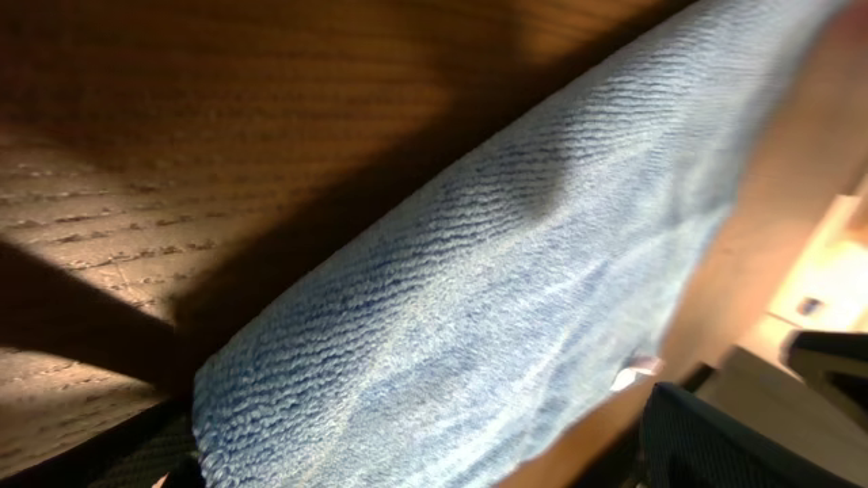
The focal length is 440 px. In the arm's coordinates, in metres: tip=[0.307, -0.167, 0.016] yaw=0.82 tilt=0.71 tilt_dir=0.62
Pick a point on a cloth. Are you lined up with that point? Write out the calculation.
Cloth: at (411, 373)
Where the gripper would land if lowered straight down: (382, 349)
Gap right in the picture ~ 0.009 m
Gap up in the picture ~ -0.019 m
Picture right, in the arm's axes = (cos(yaw), sin(yaw)) = (cos(0.82), sin(0.82)) = (0.682, 0.731)
Picture up, in the arm's axes = (-sin(yaw), cos(yaw)) = (-0.731, 0.682)
Move = gap right * picture right + gap up * picture up = 0.009 * (0.682, 0.731) + (-0.019) * (-0.731, 0.682) = (0.020, -0.006) m
Goal = tip + move = (0.307, -0.167) + (0.020, -0.006) = (0.327, -0.173) m
Distance to move = sqrt(0.020**2 + (-0.006)**2) = 0.021 m
Lined up (within 0.02 m)? 0.021 >= 0.02, so no
